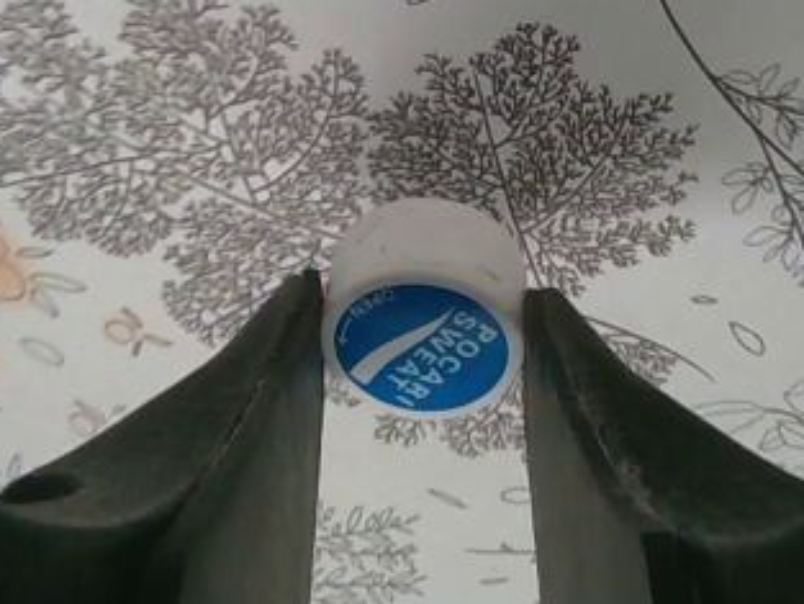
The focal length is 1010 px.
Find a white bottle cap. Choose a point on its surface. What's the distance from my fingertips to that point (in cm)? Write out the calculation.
Where the fingertips would meet: at (427, 303), depth ≈ 14.9 cm
White bottle cap: at (425, 286), depth ≈ 13.4 cm
Ahead = object depth − fingertip depth = 13.4 − 14.9 = -1.5 cm
Right of the fingertips ≈ 0.0 cm
Down from the fingertips ≈ -0.4 cm
Total distance = √(ahead² + right² + down²) = √((-1.5)² + 0.0² + (-0.4)²) = 1.6 cm
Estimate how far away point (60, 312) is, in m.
0.188
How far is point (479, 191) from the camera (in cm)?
16.3
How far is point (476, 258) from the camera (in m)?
0.138
